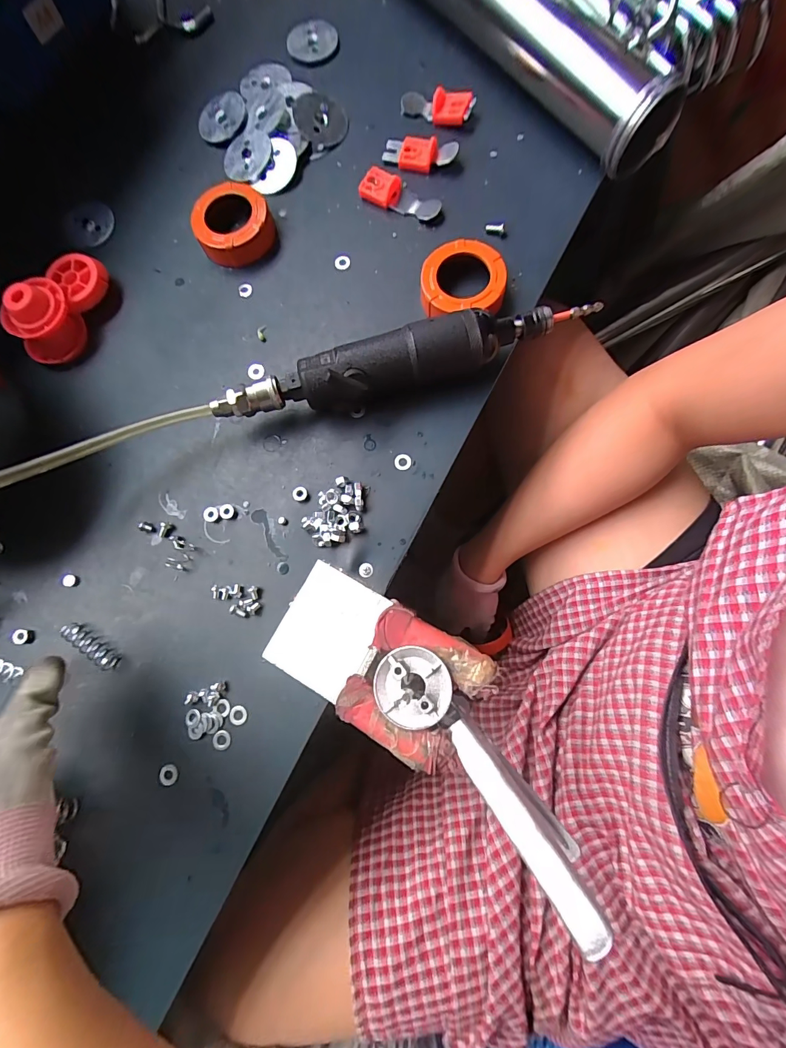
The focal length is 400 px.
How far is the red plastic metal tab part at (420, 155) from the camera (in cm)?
34.0
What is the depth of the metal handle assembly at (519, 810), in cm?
22.2
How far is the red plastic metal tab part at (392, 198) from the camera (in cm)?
33.6
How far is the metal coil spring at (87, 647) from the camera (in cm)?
27.7
